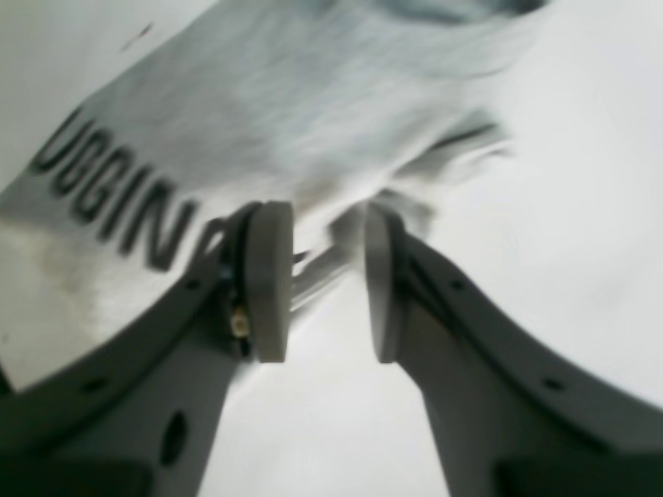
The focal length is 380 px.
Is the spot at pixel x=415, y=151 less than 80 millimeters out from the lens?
no
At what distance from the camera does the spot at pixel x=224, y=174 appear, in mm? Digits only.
200
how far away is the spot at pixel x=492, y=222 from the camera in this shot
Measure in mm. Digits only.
178
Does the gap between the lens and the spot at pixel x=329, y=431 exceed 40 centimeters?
no
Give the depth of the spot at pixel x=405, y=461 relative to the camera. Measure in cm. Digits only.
16.9
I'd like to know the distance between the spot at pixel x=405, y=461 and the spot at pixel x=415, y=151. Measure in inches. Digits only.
5.7
